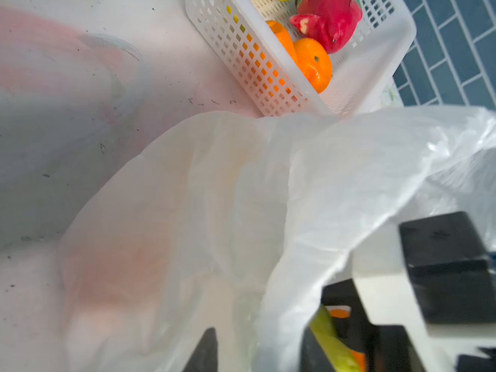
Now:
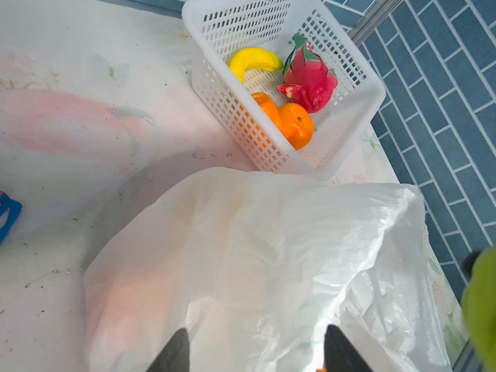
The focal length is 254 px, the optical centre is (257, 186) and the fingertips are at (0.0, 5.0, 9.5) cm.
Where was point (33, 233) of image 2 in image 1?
out of view
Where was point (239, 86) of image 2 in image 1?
[250, 8]
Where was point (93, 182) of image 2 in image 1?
[66, 129]
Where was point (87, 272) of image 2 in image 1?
[63, 238]
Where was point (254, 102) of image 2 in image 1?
[268, 29]
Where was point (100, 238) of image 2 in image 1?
[78, 198]
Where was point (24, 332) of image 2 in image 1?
out of view
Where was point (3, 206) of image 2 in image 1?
out of view
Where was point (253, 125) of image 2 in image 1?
[263, 61]
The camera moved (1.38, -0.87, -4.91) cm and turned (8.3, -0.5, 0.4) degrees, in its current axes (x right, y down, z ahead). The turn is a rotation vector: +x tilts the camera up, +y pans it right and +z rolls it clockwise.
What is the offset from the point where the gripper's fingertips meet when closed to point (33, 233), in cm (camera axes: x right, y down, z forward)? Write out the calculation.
In image 1: out of view, so can't triangulate
Depth ≈ 23.7 cm
Right of the camera ≈ -21.0 cm
Down from the camera ≈ 4.1 cm
From the fingertips = (right, down, depth) - fingertips = (-21.0, 4.1, 23.7) - (0.0, 5.0, 9.5) = (-21.0, -0.9, 14.2) cm
Between the fingers? no
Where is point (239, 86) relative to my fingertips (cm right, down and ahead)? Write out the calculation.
In image 1: (250, 8)
Lens distortion: small
Corrected for the turn = (250, 8) rotated by (-8.3, 0.5, -0.4) degrees = (252, 58)
Shift in y = 58 - 86 = -28 px
Pixels from centre = 58 - 186 = -128 px
Depth = (focal length · move down - pixels from centre · move ahead) / shift = (254 · (-0.87) - (-128) · (-4.91)) / (-28) = (-220.98 - 628.48) / (-28) = -849.46 / (-28) = 30.3 cm
Right of the camera ≈ -2.1 cm
Down from the camera ≈ -11.1 cm
From the fingertips = (right, down, depth) - fingertips = (-2.1, -11.1, 30.3) - (0.0, 5.0, 9.5) = (-2.1, -16.1, 20.8) cm
Between the fingers? no
